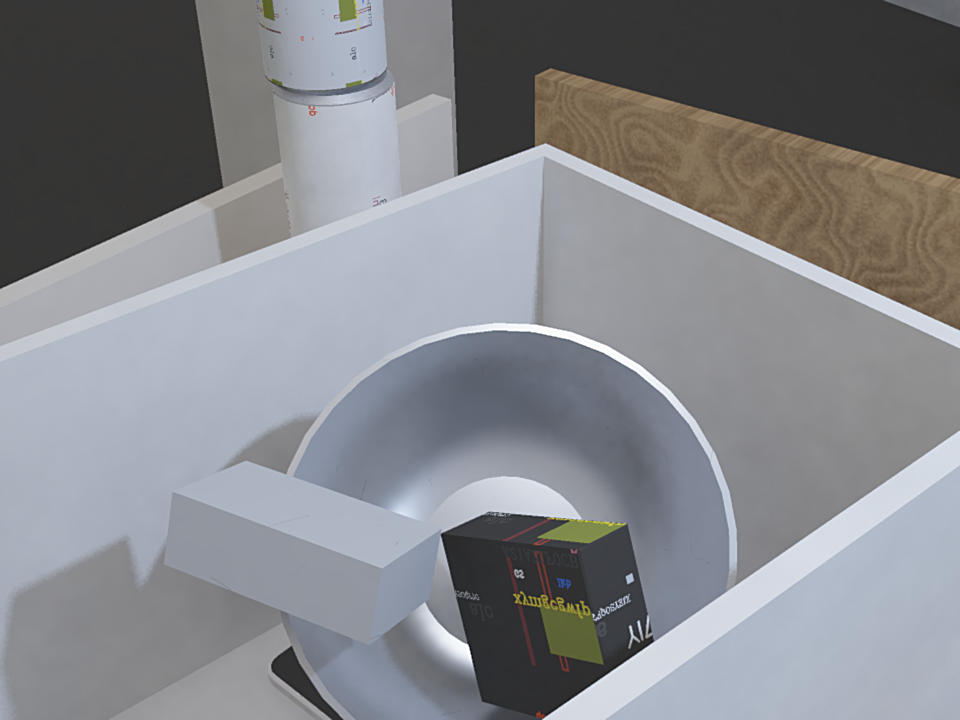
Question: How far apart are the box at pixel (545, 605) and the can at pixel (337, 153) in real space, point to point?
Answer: Just about 37.0 cm.

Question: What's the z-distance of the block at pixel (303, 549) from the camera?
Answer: The depth is 45.1 cm.

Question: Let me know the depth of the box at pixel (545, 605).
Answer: It's roughly 47.0 cm from the lens.

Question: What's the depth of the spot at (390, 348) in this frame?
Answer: Roughly 64.3 cm from the viewpoint.

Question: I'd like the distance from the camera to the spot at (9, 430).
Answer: It's 52.0 cm away.

